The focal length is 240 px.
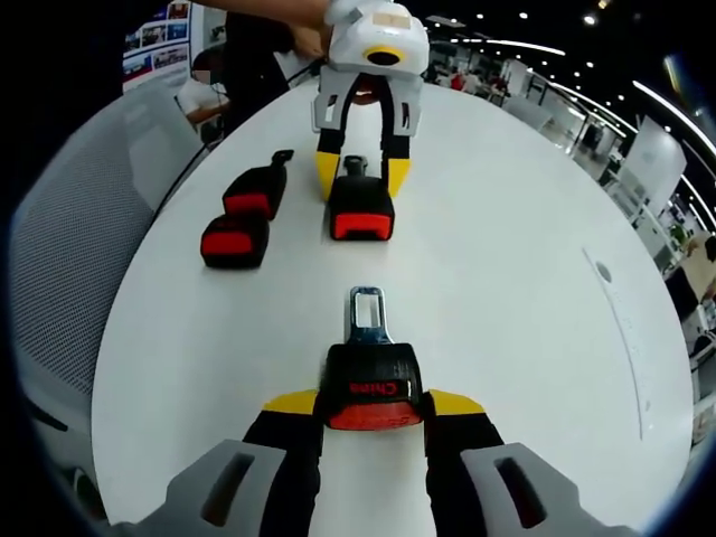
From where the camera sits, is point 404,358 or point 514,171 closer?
point 404,358

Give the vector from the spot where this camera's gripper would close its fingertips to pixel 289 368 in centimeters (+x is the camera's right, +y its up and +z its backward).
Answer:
(-5.1, 0.6, -0.7)

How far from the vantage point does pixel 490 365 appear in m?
0.142

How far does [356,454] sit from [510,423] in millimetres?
105

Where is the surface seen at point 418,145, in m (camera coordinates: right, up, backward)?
(0.087, 0.215, -0.340)

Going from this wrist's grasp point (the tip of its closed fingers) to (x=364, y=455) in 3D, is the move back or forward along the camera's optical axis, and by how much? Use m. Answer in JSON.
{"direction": "back", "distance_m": 0.020}

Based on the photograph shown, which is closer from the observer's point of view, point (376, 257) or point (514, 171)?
point (376, 257)

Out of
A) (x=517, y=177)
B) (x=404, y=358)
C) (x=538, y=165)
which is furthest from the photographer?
(x=538, y=165)

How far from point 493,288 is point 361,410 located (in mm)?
149

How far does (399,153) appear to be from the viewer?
0.649 feet

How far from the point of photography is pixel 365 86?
18.0 cm

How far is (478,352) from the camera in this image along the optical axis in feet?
0.485

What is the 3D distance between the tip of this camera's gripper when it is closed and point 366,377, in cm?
2.4

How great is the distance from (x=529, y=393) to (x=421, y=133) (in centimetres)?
44.1

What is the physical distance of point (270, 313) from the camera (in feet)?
0.499

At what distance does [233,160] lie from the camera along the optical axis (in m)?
0.279

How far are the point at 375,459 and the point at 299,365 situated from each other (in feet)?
0.240

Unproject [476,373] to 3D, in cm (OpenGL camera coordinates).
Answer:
(7.5, -6.5, -13.9)

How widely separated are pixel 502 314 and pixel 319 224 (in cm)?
17.5

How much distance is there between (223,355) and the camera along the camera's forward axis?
0.426 feet

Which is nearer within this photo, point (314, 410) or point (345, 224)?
point (314, 410)

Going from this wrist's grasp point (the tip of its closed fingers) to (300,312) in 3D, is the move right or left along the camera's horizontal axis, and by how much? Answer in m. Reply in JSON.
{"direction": "left", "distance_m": 0.048}

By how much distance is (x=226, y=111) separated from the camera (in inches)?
34.35

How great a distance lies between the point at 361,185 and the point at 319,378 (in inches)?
6.30

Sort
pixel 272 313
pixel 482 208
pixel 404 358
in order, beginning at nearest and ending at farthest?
pixel 404 358
pixel 272 313
pixel 482 208

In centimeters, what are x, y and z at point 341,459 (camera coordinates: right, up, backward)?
(-1.3, -10.2, -10.3)

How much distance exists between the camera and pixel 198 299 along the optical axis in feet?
0.495
